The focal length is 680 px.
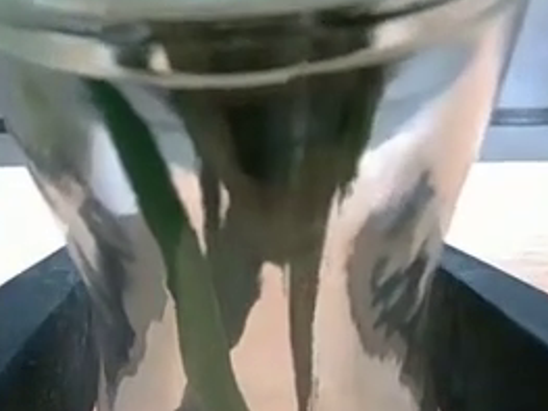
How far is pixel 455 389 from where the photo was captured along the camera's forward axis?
0.099 metres

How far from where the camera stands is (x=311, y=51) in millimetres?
53

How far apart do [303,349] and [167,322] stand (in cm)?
1.6

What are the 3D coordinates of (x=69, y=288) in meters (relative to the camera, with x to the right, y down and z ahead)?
(-0.026, 0.010, 0.084)

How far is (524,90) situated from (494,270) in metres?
2.019

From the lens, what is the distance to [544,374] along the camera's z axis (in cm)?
7.9

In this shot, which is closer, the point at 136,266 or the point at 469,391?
the point at 136,266

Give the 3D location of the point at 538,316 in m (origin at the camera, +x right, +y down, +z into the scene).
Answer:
(0.031, 0.013, 0.083)

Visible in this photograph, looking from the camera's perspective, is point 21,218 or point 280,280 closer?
point 280,280

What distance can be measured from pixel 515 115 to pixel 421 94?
1936mm

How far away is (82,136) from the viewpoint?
0.060 m

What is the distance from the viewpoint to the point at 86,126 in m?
0.059

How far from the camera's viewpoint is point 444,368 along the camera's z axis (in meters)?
0.103

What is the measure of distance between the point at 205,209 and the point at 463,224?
6.11 inches

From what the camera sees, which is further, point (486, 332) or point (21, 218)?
point (21, 218)

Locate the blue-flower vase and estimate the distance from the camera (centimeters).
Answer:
(246, 149), 5.9 centimeters

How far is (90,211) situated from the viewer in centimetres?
6.8

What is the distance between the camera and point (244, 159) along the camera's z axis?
0.198 feet
